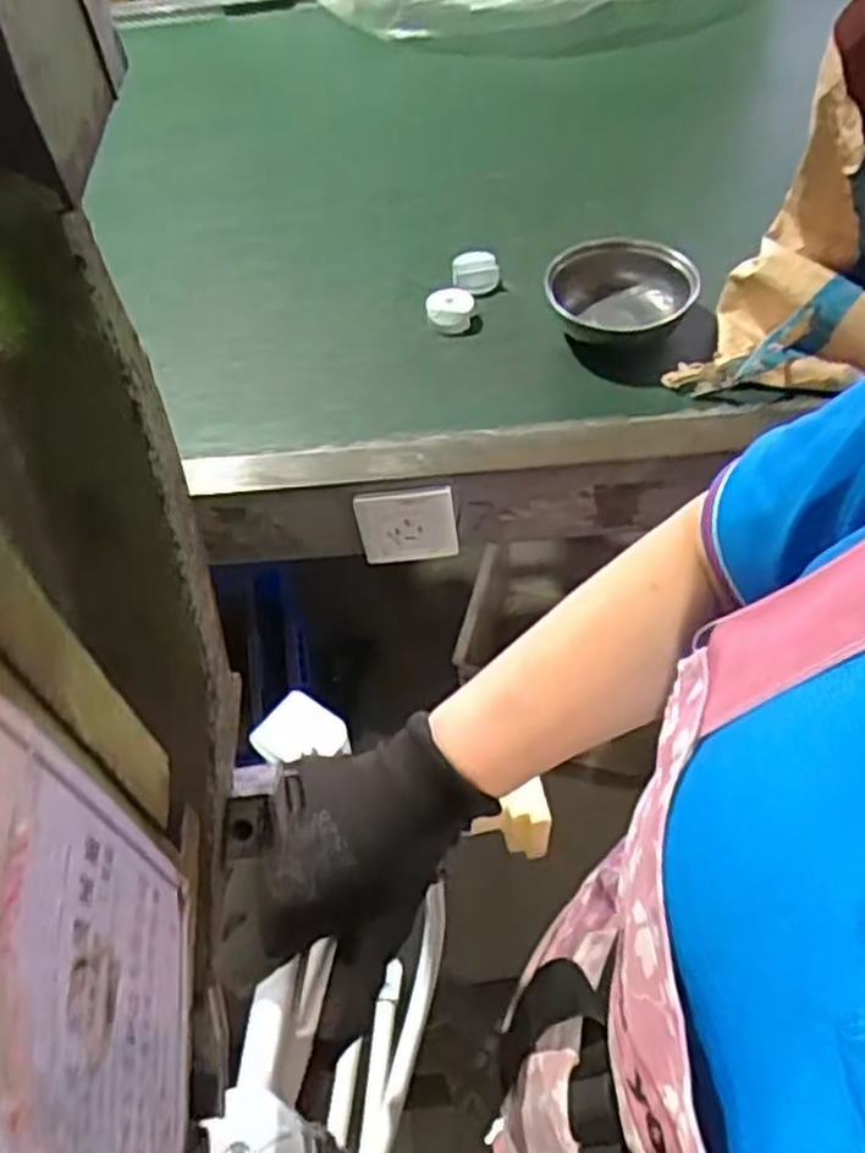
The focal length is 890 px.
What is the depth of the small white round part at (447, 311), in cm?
90.1
